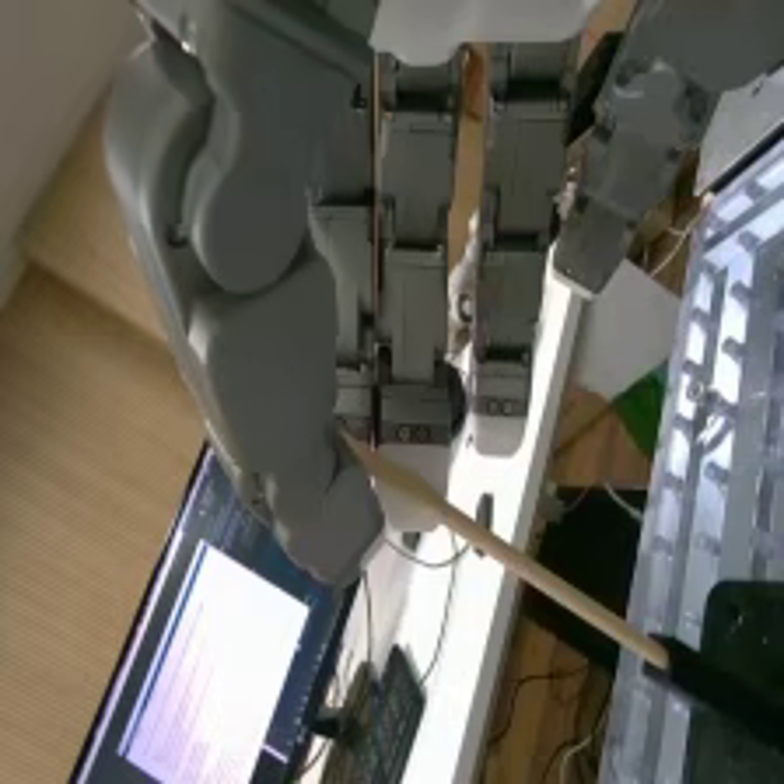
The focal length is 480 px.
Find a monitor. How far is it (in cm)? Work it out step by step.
Pixel: (225, 670)
Opposite edges: (137, 613), (322, 688)
Size in pixels = sqrt((322 - 137)^2 + (688 - 613)^2) = 200 px
Real size: about 32.4 cm
Depth = focal length * real size / size in pixels = 480 * 32.4 / 200 = 77.8 cm
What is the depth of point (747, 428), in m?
0.21
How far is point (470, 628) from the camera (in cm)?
54.0
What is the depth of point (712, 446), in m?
0.22
